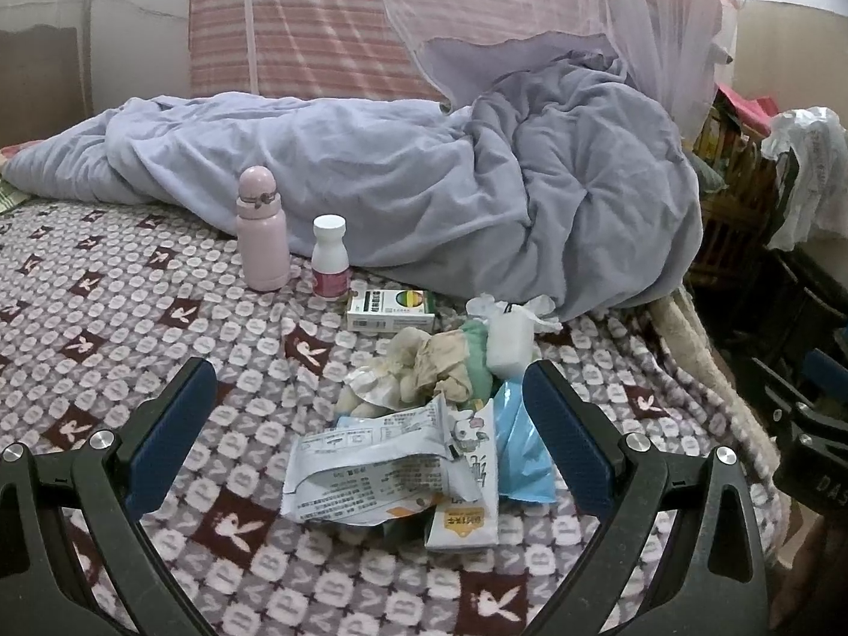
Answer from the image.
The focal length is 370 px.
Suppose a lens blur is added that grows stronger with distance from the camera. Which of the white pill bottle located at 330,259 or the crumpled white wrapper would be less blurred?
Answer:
the crumpled white wrapper
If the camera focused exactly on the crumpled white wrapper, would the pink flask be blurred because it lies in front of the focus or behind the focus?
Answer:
behind the focus
